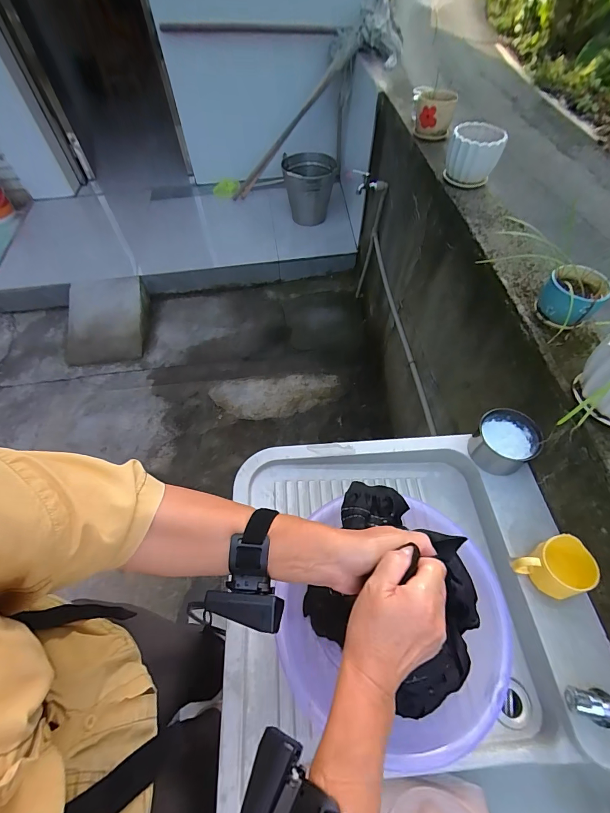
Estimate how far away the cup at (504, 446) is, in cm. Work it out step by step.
Opposite edges: (468, 442), (542, 442)
Real span ≈ 14.4 cm
Apparent span = 542 - 468 = 74 px
Focal length ≈ 350 px
Distance = focal length × real span / apparent span = 350 × 14.4 / 74 = 68.1 cm
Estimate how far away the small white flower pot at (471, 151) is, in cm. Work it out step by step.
Opposite edges: (484, 122), (462, 188)
Real span ≈ 19.7 cm
Apparent span = √((484 - 462)² + (188 - 122)²) = 70 px
Distance = focal length × real span / apparent span = 350 × 19.7 / 70 = 98.5 cm
